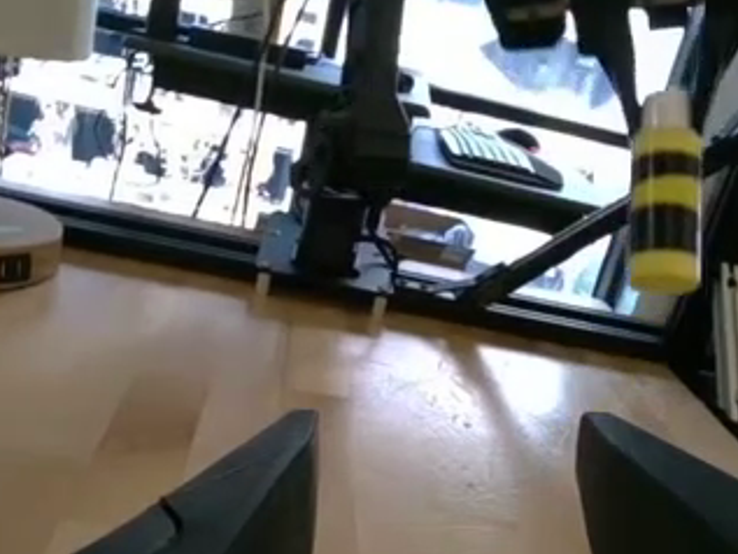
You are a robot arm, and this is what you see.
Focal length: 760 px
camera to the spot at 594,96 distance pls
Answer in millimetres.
Somewhere near 3303 mm.

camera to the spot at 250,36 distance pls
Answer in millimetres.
Somewhere near 1176 mm.

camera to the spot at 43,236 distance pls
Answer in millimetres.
Somewhere near 589 mm.

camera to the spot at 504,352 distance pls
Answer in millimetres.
Somewhere near 675 mm.

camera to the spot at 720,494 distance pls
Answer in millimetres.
Somewhere near 77 mm.

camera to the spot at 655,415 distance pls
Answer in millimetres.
Somewhere near 617 mm.

